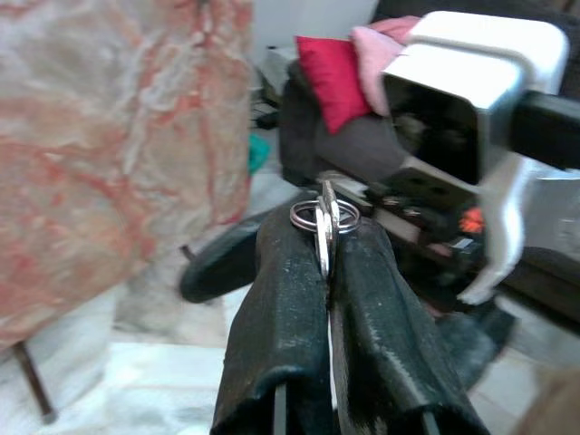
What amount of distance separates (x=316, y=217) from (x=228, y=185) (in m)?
0.959

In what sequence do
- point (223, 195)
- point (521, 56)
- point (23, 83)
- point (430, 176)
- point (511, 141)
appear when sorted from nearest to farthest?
point (521, 56) < point (511, 141) < point (430, 176) < point (23, 83) < point (223, 195)

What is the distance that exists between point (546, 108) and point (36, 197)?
72.5 centimetres

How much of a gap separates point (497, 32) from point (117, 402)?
101.6 cm

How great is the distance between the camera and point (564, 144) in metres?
0.112

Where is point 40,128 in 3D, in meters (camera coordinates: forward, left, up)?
(0.583, 0.407, 0.147)

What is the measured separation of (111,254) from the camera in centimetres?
79.4

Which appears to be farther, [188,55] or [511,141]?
[188,55]

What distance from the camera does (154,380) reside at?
911 mm

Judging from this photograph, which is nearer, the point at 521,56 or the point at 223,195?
the point at 521,56

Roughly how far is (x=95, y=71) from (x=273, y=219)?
0.672 meters

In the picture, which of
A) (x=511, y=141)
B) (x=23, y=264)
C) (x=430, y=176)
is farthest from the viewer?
(x=23, y=264)

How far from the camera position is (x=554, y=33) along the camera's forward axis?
0.104 meters

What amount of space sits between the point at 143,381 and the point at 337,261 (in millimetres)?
993

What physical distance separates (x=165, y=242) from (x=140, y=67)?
1.355 ft

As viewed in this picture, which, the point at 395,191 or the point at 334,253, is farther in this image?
the point at 395,191

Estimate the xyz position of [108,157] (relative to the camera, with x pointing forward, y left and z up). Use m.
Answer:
(0.698, 0.356, 0.120)

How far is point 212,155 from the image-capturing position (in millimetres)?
922

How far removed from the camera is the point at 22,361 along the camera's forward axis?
75.8 cm

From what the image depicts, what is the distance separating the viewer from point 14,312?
677mm

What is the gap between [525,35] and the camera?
10.4 cm

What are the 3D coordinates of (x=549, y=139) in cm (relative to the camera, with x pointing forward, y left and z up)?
(11.4, -8.0, 2.5)

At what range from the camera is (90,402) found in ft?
2.794
